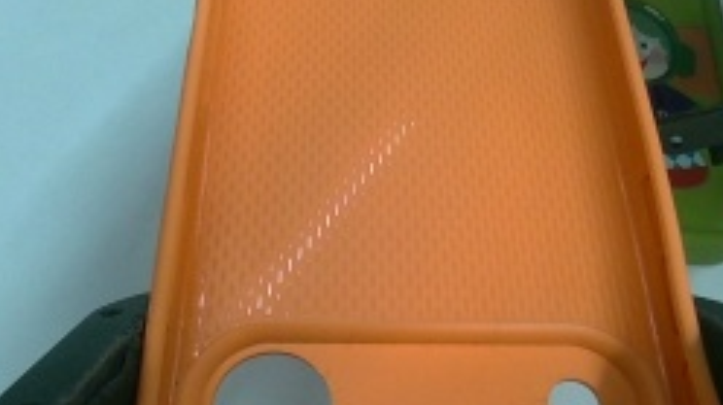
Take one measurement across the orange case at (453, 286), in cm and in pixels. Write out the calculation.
Real span ≈ 7.6 cm
Endpoints: (155, 286), (686, 286)
Apparent span = 686 - 155 = 531 px
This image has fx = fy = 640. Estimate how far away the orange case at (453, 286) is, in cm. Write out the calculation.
Distance from the camera = focal length * real span / apparent span = 640 * 7.6 / 531 = 9.2 cm
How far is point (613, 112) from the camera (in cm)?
12.2
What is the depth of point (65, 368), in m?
0.07
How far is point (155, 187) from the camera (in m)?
0.20
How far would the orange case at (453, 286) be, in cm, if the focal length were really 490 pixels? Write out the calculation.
Distance from the camera = focal length * real span / apparent span = 490 * 7.6 / 531 = 7.0 cm
